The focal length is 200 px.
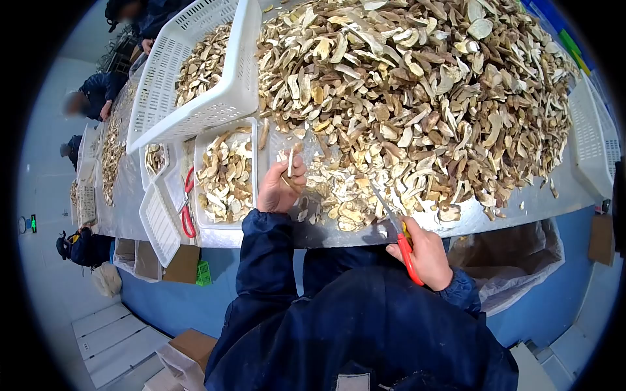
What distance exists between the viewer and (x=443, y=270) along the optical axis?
27.2 centimetres

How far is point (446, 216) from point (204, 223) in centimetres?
59.3

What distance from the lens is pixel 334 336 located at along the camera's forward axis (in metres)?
0.195

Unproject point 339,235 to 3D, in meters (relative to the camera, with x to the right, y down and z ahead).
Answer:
(0.033, 0.060, 0.422)

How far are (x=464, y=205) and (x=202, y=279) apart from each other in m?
1.824

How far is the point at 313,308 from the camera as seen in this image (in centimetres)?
24.0

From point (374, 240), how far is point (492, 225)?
0.293 meters

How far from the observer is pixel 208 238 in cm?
51.1

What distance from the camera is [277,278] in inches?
14.12

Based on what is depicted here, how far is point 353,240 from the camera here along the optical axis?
0.416 meters

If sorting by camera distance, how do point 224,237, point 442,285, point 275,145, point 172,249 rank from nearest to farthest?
1. point 442,285
2. point 275,145
3. point 224,237
4. point 172,249

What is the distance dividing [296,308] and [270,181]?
206 mm

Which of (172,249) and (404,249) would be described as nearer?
(404,249)

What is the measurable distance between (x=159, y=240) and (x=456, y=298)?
91.6 centimetres

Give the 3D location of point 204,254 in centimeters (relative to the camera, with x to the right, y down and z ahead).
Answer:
(-101.5, 40.5, 145.5)

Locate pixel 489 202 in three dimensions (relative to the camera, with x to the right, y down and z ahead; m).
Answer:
(0.363, -0.011, 0.329)

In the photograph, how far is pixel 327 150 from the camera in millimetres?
407

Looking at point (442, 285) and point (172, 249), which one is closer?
point (442, 285)

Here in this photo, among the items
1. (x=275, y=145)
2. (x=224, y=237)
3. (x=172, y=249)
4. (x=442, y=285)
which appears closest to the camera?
(x=442, y=285)

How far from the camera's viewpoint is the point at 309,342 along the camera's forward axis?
19.2 centimetres

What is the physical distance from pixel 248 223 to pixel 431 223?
362 millimetres

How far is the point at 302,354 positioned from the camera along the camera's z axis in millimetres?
175
